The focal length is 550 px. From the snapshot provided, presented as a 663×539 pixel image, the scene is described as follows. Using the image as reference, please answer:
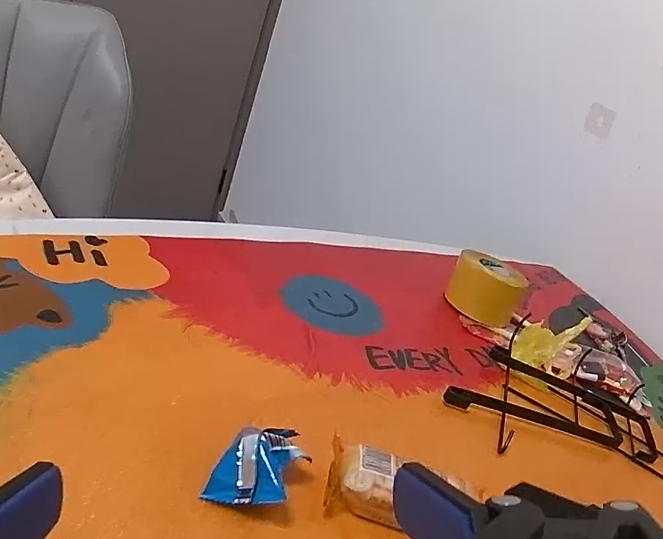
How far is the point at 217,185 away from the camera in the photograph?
2075mm

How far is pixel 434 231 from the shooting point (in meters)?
1.18

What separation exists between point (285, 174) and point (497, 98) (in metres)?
0.85

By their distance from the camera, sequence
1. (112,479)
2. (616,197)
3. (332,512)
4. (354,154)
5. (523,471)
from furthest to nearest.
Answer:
(354,154) > (616,197) > (523,471) > (332,512) > (112,479)

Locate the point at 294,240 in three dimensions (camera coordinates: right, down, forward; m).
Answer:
(-0.037, -0.030, 0.562)

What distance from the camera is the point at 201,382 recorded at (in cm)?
32.5

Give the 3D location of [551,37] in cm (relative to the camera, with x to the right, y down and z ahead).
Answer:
(42.9, -44.2, 91.3)

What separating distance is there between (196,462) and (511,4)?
1.07 meters

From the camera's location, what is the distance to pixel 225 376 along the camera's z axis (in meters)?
0.34

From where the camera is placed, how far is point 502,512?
0.09 metres

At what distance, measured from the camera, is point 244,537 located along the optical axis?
0.781 ft

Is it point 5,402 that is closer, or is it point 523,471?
point 5,402

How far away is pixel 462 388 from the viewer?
0.40 meters

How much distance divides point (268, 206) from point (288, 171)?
0.16 meters

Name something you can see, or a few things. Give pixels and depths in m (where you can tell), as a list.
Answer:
- yellow tape roll [486, 287]: 0.530 m
- clear-wrapped biscuit pack [363, 485]
- grey chair [14, 97]: 0.805 m
- black wire rack [579, 413]
- small blue snack packet [252, 467]: 0.249 m

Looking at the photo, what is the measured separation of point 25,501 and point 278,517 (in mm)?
182

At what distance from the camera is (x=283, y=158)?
1.75 m

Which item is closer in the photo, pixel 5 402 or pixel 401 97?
pixel 5 402
